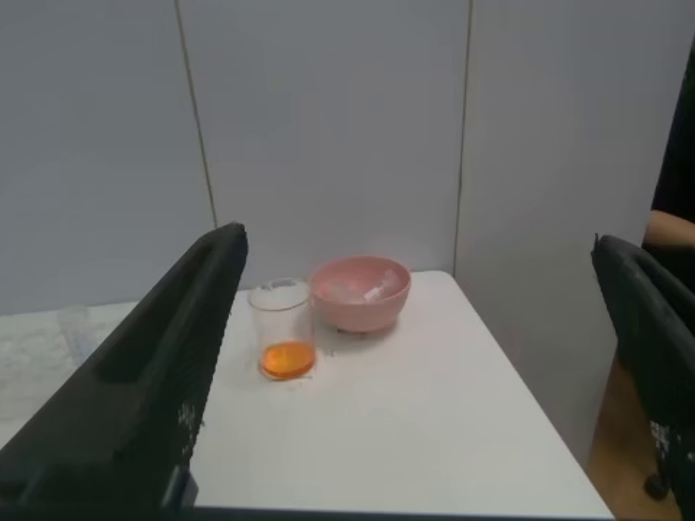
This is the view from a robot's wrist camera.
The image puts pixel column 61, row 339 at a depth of 69.5 cm.
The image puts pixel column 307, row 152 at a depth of 72.8 cm.
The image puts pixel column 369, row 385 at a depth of 58.0 cm.
